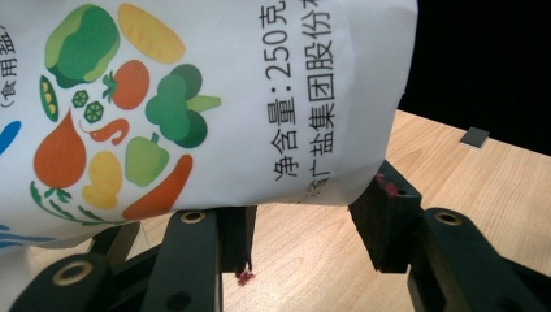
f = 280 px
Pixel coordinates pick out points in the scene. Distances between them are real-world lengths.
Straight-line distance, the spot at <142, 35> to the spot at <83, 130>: 24 mm.
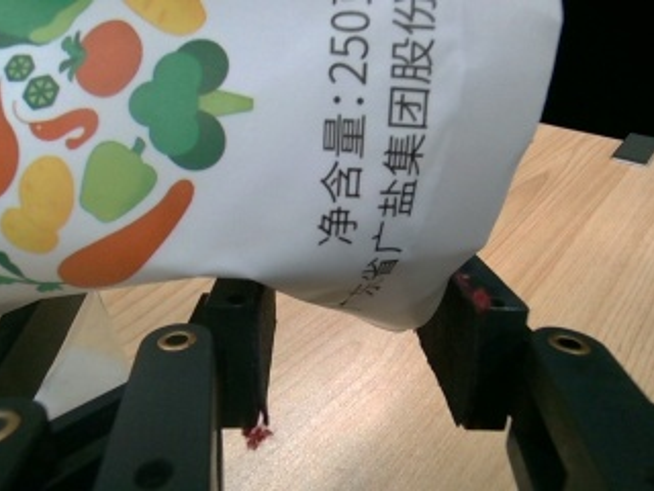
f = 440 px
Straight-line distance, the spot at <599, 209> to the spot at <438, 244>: 245 mm.
